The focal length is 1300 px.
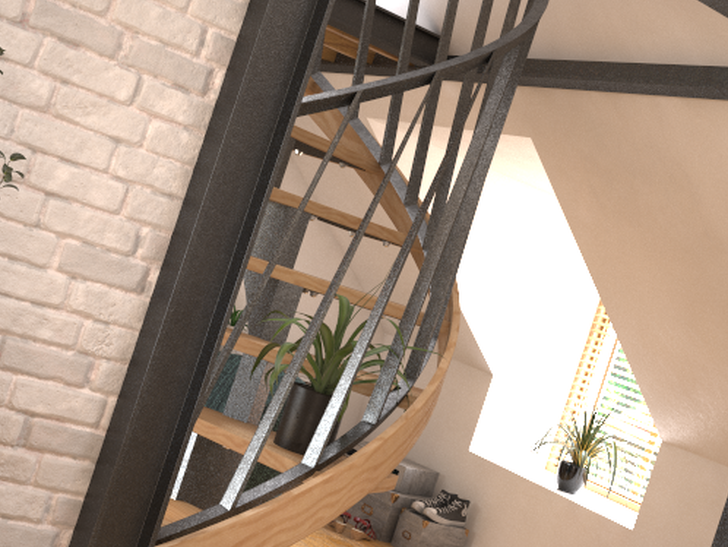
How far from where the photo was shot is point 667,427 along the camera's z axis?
6.18 meters

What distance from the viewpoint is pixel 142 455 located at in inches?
107

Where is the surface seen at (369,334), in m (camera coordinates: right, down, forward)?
(0.01, 0.15, 3.30)

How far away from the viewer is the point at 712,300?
5206mm

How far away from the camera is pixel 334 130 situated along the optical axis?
4.88 meters

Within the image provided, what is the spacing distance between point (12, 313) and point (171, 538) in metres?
0.73

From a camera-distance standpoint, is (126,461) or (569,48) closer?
(126,461)

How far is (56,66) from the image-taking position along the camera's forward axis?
2544 mm

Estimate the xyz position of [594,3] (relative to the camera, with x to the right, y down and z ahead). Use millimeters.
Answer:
(840, -983, 4696)

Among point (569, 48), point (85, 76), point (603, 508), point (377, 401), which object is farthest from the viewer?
point (603, 508)

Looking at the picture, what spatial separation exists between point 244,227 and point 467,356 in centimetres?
508

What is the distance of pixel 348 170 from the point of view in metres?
7.48

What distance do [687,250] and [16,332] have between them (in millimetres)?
3238

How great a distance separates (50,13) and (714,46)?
252 centimetres

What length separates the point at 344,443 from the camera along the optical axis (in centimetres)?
334

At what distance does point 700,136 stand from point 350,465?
211cm

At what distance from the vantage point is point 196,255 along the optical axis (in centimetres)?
270

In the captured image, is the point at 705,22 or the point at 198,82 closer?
the point at 198,82

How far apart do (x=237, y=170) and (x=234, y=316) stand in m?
5.10

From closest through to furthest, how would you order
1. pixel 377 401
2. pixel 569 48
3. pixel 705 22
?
pixel 377 401 < pixel 705 22 < pixel 569 48

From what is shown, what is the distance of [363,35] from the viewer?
480cm

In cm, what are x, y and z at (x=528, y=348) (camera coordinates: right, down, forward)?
(98, 45, 765)

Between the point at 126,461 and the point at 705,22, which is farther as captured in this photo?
the point at 705,22
